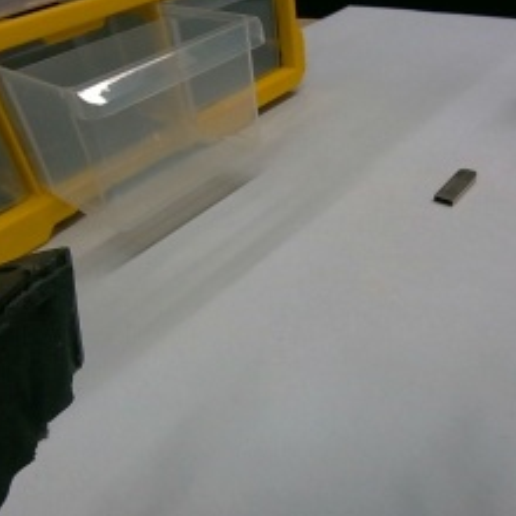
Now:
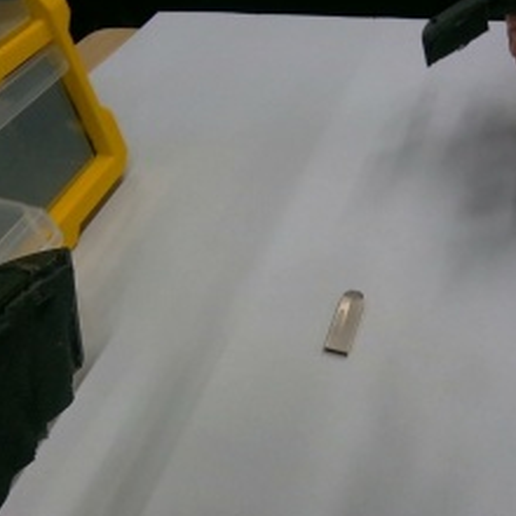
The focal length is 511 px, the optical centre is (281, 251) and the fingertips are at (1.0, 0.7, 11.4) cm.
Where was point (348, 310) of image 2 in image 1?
[460, 179]
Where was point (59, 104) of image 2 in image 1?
[266, 16]
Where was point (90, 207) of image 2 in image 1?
[269, 98]
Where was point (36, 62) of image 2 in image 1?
out of view
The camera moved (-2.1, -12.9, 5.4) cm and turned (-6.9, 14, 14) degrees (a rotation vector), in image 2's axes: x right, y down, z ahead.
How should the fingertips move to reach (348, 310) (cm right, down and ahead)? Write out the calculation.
In image 1: (460, 179)
Lens distortion: small
Corrected for the turn = (460, 179) rotated by (6.9, -14, -14) degrees = (303, 94)
Shift in y = 94 - 310 = -216 px
Pixels from centre = 94 - 251 = -157 px
Depth = (focal length * move down - pixels from centre * move ahead) / shift = (511 * (-12.9) - (-157) * 5.4) / (-216) = (-6591.9 - (-847.8)) / (-216) = -5744.1 / (-216) = 26.6 cm
Right of the camera = (x - centre x) * depth / focal length = (348 - 281) * 26.6 / 511 = 3.5 cm
Down from the camera = (y - centre y) * depth / focal length = (310 - 251) * 26.6 / 511 = 3.1 cm
From the fingertips = (right, down, depth) - fingertips = (3.5, 3.1, 26.6) - (1.0, 0.7, 11.4) = (2.5, 2.4, 15.2) cm
Between the fingers? no
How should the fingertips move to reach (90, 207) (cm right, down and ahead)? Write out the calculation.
In image 1: (269, 98)
Lens distortion: small
Corrected for the turn = (269, 98) rotated by (6.9, -14, -14) degrees = (89, 44)
Shift in y = 44 - 207 = -163 px
Pixels from centre = 44 - 251 = -207 px
Depth = (focal length * move down - pixels from centre * move ahead) / shift = (511 * (-12.9) - (-207) * 5.4) / (-163) = (-6591.9 - (-1117.8)) / (-163) = -5474.1 / (-163) = 33.6 cm
Right of the camera = (x - centre x) * depth / focal length = (90 - 281) * 33.6 / 511 = -12.6 cm
Down from the camera = (y - centre y) * depth / focal length = (207 - 251) * 33.6 / 511 = -2.9 cm
From the fingertips = (right, down, depth) - fingertips = (-12.6, -2.9, 33.6) - (1.0, 0.7, 11.4) = (-13.6, -3.6, 22.2) cm
Between the fingers? no
